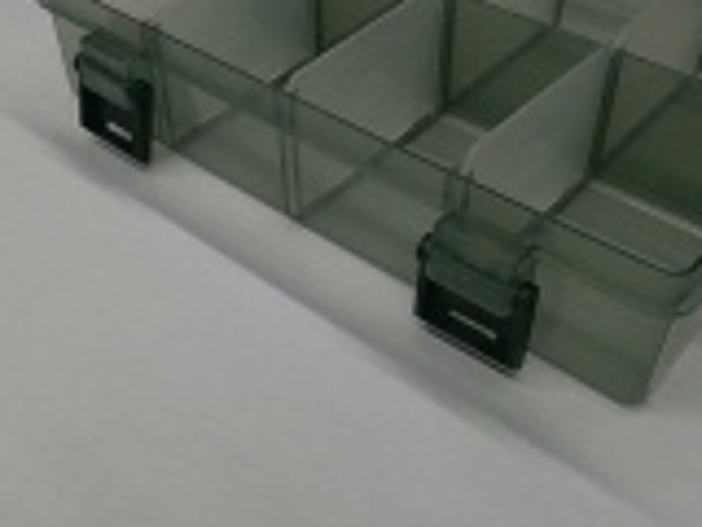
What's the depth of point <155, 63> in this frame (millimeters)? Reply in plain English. Somewhere near 247 mm.
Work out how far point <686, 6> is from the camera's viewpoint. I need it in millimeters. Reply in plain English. I'd say 260 mm.
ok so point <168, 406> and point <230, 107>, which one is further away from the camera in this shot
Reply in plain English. Point <230, 107> lies farther out.
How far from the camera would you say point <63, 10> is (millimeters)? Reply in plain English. Point <63, 10> sits about 262 mm away.
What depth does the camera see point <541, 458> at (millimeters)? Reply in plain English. Roughly 199 mm.
